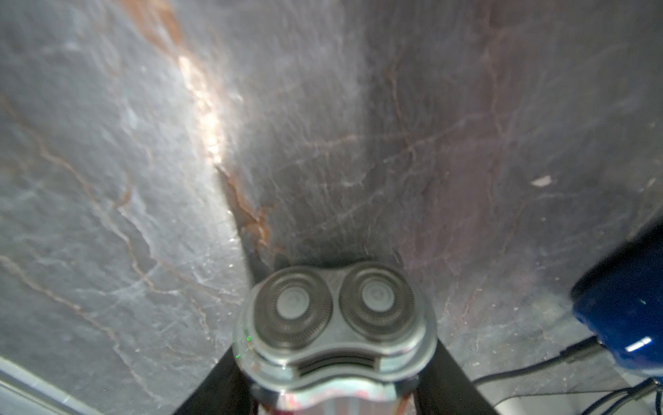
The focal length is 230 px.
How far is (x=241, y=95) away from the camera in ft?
0.163

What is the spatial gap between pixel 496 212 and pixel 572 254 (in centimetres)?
4.9

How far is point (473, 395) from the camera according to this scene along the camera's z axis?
0.059m

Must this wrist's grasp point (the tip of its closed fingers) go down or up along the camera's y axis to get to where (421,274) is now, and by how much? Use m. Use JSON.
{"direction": "up", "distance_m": 0.024}

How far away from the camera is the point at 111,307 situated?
0.079 metres

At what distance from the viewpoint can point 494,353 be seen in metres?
0.137

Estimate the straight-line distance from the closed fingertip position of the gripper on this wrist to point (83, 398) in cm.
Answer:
12.5

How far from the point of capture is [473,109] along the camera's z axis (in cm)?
5.7

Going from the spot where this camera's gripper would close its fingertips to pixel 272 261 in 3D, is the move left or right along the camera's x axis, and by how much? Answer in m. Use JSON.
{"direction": "left", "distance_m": 0.021}

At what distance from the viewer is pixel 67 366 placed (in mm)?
95

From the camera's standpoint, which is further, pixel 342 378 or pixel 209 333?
pixel 209 333

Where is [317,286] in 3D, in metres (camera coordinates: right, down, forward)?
(-0.005, 0.022, 0.065)

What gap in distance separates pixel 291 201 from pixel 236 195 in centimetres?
1.5

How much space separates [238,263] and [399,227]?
0.174 ft

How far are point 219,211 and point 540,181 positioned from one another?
0.096 meters

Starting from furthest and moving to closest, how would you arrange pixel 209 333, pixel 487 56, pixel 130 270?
pixel 209 333
pixel 130 270
pixel 487 56

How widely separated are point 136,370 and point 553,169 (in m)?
0.176

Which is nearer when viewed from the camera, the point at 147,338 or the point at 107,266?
the point at 107,266

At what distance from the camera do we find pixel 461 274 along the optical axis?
0.092 meters

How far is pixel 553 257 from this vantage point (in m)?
0.093

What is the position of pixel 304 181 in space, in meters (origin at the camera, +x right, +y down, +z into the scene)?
(-0.008, -0.005, 0.062)

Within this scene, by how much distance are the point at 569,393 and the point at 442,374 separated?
0.246 m

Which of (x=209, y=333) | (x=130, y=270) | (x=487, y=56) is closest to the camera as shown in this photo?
(x=487, y=56)

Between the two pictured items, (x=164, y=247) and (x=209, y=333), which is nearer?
(x=164, y=247)

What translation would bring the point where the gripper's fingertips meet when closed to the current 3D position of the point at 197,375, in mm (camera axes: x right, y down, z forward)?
(-66, 28, 15)

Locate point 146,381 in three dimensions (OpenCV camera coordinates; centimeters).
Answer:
(-8.8, 7.8, 10.8)

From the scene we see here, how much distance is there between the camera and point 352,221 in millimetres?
71
